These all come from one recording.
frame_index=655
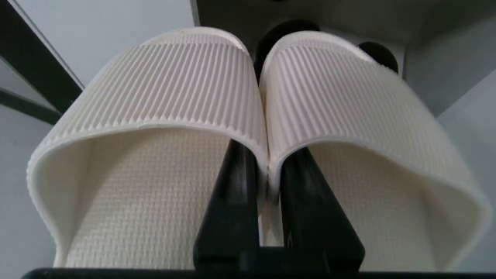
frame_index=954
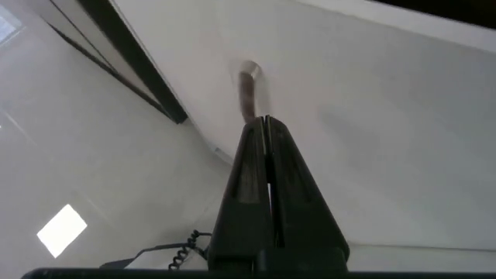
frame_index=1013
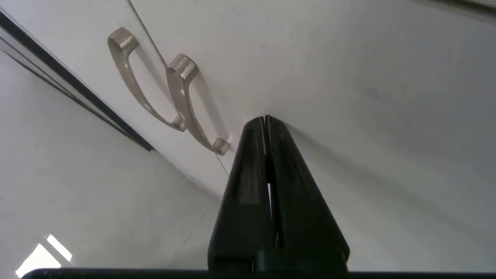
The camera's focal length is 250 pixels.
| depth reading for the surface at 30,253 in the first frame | 641 mm |
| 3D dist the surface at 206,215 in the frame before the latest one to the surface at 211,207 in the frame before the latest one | 29 mm |
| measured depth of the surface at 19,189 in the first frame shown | 725 mm |
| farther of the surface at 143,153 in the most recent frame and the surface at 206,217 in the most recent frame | the surface at 143,153 in the most recent frame |
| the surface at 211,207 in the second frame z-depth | 861 mm |
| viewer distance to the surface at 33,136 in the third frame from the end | 782 mm |
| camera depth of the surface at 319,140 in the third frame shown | 148 mm |
